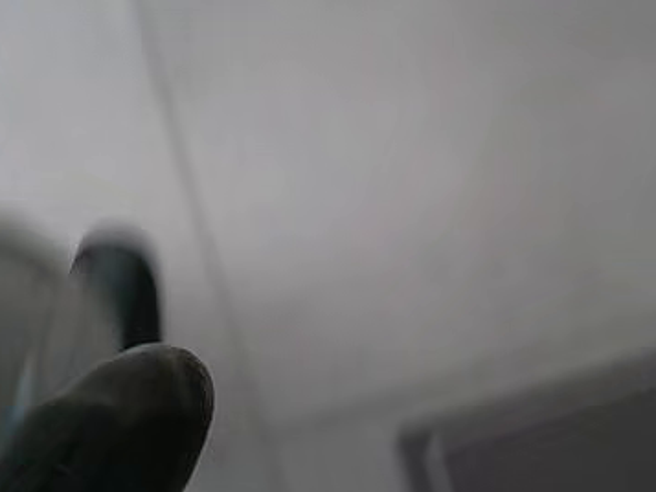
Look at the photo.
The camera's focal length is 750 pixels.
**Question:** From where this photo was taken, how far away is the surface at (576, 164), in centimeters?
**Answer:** Around 62.4 cm.

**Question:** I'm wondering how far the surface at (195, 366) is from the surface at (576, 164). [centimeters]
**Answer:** 57.5 cm

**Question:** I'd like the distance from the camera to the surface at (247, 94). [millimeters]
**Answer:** Depth: 603 mm.

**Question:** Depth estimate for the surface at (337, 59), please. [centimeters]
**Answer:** 60.1 cm from the camera.

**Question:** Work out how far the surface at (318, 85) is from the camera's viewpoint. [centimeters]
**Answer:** Roughly 60.4 cm.

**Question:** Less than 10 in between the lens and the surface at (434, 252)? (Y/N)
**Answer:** N

